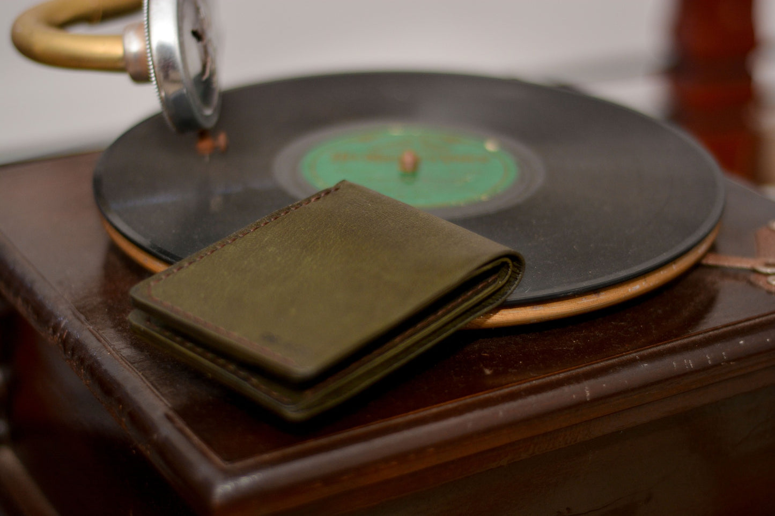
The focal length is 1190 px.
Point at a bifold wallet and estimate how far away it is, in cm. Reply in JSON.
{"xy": [322, 296], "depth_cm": 36.0}
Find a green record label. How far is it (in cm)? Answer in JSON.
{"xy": [414, 165], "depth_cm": 50.8}
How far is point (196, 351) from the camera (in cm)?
35.9
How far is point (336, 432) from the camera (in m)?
0.36
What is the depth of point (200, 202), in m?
0.46
